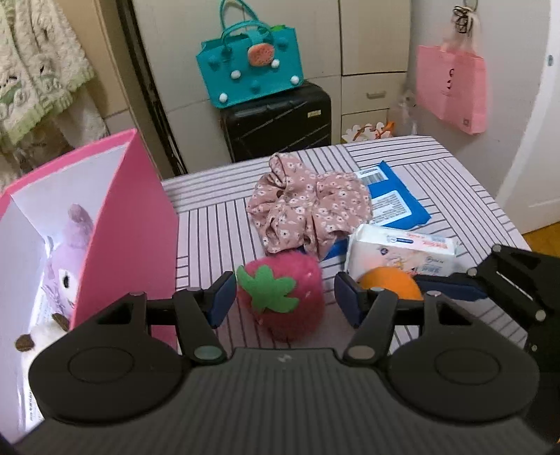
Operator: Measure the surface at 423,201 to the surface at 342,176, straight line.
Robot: ~10.7 centimetres
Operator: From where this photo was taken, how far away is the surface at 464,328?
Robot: ~6.1 centimetres
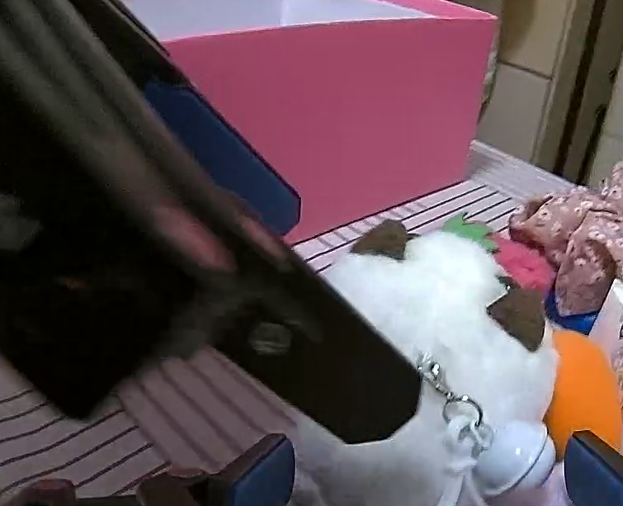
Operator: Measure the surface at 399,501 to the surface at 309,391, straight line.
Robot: ~6.1 centimetres
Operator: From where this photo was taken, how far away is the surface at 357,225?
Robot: ~33.0 centimetres
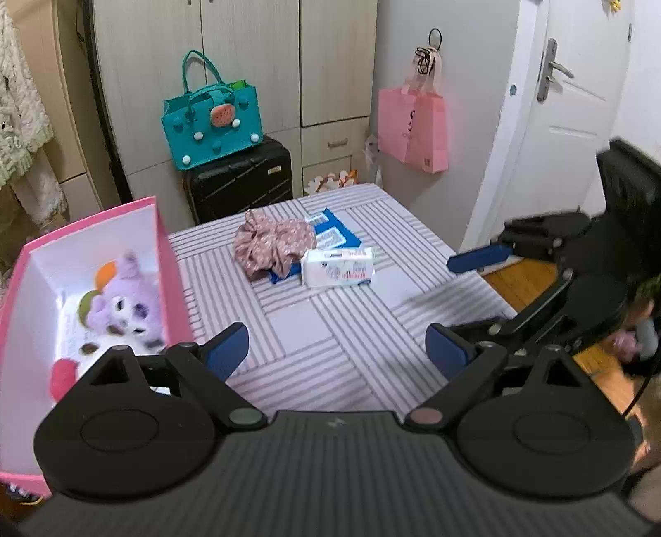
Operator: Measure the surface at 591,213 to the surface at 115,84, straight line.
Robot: ~219.8 centimetres
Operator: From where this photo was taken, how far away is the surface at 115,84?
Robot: ~66.7 centimetres
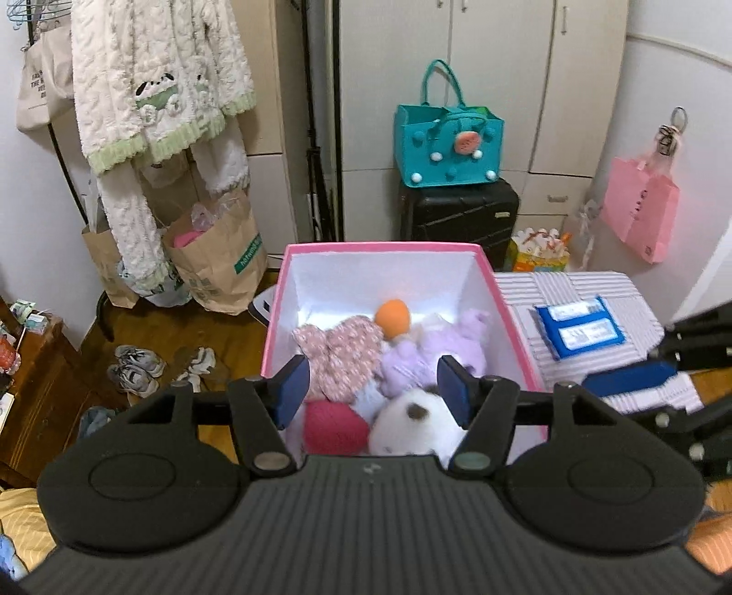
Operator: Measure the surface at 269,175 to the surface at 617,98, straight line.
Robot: ~137.5 centimetres
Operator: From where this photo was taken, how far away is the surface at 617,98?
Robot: ~90.2 centimetres
